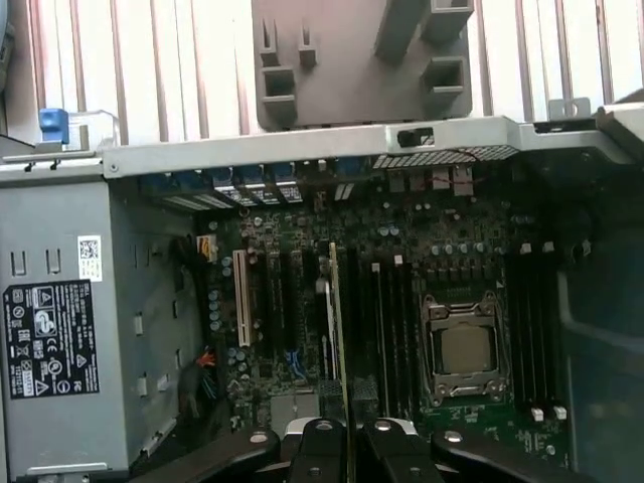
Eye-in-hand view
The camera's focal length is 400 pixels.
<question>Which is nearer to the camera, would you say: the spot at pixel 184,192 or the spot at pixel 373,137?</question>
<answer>the spot at pixel 373,137</answer>
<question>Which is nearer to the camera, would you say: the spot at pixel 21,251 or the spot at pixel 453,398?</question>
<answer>the spot at pixel 21,251</answer>
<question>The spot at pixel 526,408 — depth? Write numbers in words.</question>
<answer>three hundred fifty-nine millimetres</answer>
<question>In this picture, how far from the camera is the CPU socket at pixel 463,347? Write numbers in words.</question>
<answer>three hundred fifty-nine millimetres</answer>
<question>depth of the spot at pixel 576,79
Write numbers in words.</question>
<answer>three hundred eighty-seven millimetres</answer>
